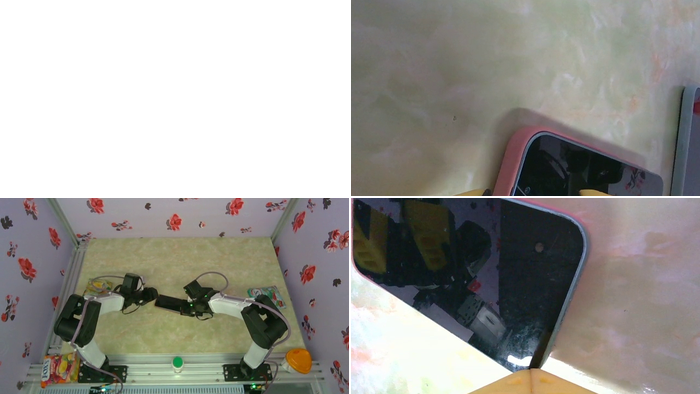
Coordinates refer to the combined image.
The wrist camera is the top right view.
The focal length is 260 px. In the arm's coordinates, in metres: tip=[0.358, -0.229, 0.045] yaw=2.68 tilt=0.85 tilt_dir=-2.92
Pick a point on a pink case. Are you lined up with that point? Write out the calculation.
Pink case: pixel (506, 175)
Spot straight below the gripper: (500, 173)
Gap right in the picture ≈ 0.003 m
Gap up in the picture ≈ -0.002 m
Picture right, in the arm's axes = (cos(yaw), sin(yaw)) = (cos(2.68), sin(2.68)) = (-0.895, 0.445)
Picture up, in the arm's axes = (-sin(yaw), cos(yaw)) = (-0.445, -0.895)
Move = gap right × picture right + gap up × picture up = 0.003 × (-0.895, 0.445) + (-0.002) × (-0.445, -0.895) = (-0.002, 0.003) m
Goal = tip + move = (0.358, -0.229) + (-0.002, 0.003) = (0.356, -0.226) m
Length of the move = √((-0.002)² + 0.003²) = 0.004 m
Lined up (within 0.02 m)? 0.004 < 0.02, so yes
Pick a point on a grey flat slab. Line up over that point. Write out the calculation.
Grey flat slab: pixel (691, 152)
Spot straight below the gripper: (500, 173)
Gap right in the picture ≈ 0.228 m
Gap up in the picture ≈ -0.018 m, after correcting for the viewing angle (in raw pixels, the point is above the landing spot)
Picture right, in the arm's axes = (cos(yaw), sin(yaw)) = (cos(2.68), sin(2.68)) = (-0.895, 0.445)
Picture up, in the arm's axes = (-sin(yaw), cos(yaw)) = (-0.445, -0.895)
Move = gap right × picture right + gap up × picture up = 0.228 × (-0.895, 0.445) + (-0.018) × (-0.445, -0.895) = (-0.196, 0.118) m
Goal = tip + move = (0.358, -0.229) + (-0.196, 0.118) = (0.162, -0.111) m
Length of the move = √((-0.196)² + 0.118²) = 0.229 m
Lined up before the move (within 0.02 m)? 0.229 ≥ 0.02, so no
